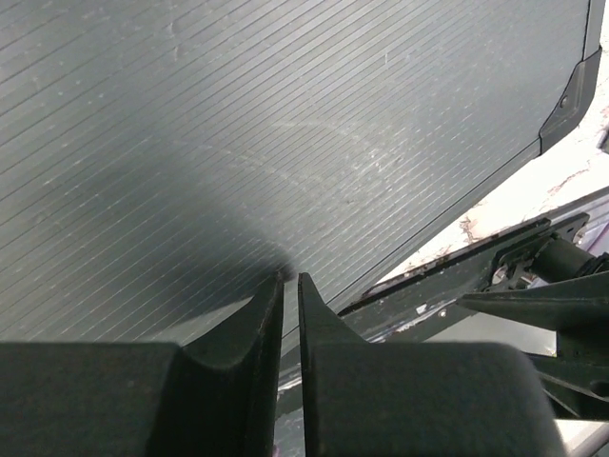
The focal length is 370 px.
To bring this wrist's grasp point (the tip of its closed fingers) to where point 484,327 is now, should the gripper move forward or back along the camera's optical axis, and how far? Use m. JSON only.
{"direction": "forward", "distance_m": 0.427}

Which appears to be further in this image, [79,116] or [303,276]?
[303,276]

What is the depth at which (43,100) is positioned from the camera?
0.287ft

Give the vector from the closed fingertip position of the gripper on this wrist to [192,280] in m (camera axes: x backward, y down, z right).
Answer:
(0.016, -0.002, -0.034)

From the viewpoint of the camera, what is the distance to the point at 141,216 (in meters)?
0.112

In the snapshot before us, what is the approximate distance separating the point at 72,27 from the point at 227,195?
0.057m

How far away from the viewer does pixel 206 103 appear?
0.100 meters

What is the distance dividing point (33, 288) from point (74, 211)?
1.06 inches

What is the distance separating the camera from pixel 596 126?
1.432 feet

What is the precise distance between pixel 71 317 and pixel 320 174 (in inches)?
3.64

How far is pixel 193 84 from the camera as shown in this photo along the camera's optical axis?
0.096m

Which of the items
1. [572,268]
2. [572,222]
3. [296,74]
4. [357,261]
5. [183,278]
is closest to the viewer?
[296,74]

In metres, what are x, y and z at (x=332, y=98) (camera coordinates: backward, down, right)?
(-0.113, -0.041, 0.008)

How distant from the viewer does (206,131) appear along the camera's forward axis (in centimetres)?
10.4

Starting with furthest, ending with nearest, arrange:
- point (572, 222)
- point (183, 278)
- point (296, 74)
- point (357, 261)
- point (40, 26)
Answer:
point (572, 222) > point (357, 261) > point (183, 278) > point (296, 74) > point (40, 26)

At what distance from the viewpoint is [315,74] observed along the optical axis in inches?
4.18

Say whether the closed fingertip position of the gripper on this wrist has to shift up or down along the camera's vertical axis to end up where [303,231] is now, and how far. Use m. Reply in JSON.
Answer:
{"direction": "up", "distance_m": 0.019}

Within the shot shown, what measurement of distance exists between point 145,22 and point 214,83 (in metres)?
0.020

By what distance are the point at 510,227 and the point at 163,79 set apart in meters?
0.473

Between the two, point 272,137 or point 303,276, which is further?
point 303,276

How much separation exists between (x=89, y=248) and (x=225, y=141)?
0.052 metres

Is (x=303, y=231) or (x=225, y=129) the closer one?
(x=225, y=129)

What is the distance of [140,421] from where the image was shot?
1.41 inches

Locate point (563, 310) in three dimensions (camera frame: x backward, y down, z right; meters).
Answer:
(-0.235, 0.050, 0.163)

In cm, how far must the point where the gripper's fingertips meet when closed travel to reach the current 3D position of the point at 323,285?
1.8

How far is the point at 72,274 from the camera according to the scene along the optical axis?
0.112m

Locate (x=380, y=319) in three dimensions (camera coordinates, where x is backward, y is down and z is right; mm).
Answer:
(-427, 99, 83)
